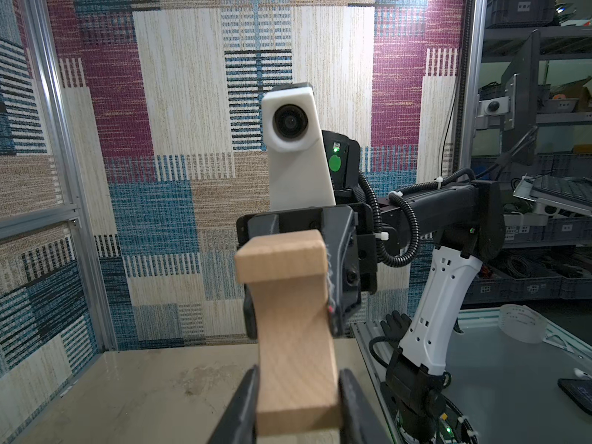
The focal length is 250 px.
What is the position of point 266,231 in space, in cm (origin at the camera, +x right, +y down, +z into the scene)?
(-1.8, 0.5, 15.4)

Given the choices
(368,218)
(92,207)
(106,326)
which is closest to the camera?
(368,218)

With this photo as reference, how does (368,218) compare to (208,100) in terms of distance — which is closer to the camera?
(368,218)

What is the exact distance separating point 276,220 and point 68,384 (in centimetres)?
79.3

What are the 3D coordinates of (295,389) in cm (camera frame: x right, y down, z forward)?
(0.0, 5.2, 8.4)

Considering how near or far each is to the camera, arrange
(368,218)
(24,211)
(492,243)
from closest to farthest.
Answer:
(368,218) → (492,243) → (24,211)

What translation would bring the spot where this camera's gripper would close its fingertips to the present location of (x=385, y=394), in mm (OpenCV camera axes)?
(192, 299, 449)

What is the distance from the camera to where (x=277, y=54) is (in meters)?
0.586

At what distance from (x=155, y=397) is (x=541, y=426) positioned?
77.5cm

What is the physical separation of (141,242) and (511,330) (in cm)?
104.0

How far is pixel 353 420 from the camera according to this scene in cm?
6.7

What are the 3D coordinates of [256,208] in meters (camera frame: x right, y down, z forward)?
(-0.106, -0.036, 0.671)

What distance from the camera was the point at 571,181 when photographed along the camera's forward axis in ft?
1.902

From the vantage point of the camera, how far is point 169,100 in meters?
0.607

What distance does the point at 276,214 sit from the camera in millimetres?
176

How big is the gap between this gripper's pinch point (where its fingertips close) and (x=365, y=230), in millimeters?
112

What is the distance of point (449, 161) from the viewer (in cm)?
66.6

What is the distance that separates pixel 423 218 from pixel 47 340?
32.98 inches

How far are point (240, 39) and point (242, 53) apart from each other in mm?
28

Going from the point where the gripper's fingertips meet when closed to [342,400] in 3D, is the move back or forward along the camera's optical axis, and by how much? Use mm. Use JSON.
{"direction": "back", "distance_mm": 17}

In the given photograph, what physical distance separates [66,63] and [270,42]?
0.486 metres

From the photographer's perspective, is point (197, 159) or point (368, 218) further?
point (197, 159)

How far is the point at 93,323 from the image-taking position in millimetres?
721

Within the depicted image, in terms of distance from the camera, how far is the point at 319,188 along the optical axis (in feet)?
0.600

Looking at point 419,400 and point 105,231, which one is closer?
point 419,400

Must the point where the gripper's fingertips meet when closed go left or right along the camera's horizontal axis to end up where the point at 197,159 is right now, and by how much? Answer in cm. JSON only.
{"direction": "left", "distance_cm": 25.3}

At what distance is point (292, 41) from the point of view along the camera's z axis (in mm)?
580
